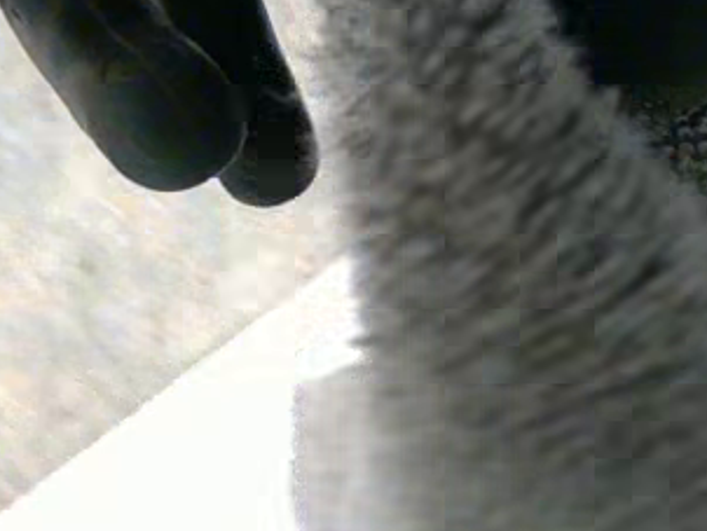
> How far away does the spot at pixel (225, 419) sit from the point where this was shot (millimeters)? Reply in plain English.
Depth: 526 millimetres.
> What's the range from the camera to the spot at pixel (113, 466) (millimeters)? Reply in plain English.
Depth: 566 millimetres.
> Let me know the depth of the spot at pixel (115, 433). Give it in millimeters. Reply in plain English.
Roughly 617 millimetres.
